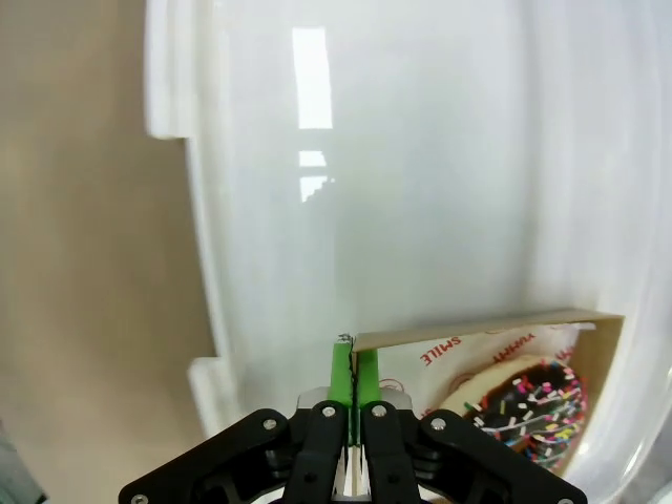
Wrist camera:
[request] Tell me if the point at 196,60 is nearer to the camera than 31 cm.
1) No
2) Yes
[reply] 2
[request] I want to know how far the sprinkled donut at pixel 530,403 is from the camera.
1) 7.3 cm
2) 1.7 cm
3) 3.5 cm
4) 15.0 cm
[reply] 4
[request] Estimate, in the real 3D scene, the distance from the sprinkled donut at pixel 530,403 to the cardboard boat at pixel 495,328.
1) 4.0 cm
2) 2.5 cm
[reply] 1
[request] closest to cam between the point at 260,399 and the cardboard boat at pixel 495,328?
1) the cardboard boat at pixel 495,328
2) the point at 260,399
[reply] 1
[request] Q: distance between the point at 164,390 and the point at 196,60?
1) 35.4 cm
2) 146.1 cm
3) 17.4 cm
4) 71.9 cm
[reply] 3
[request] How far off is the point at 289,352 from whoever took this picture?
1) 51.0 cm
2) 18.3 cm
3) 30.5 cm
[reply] 2
